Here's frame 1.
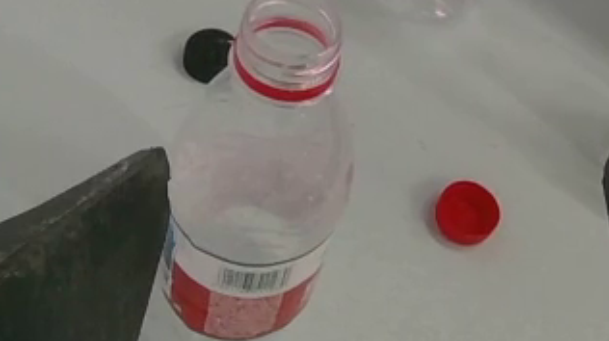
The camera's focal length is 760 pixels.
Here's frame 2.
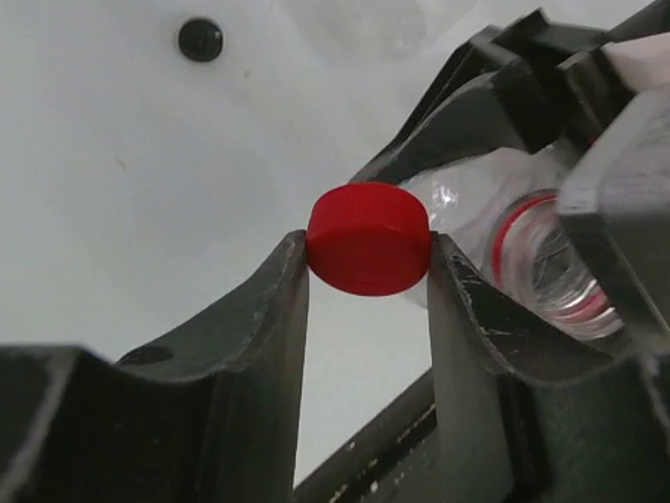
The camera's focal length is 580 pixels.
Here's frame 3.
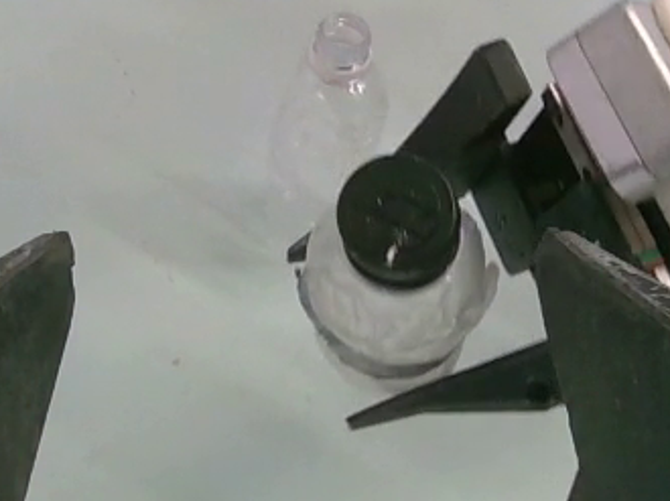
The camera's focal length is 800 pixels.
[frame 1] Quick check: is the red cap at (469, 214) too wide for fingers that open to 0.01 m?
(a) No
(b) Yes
(b) Yes
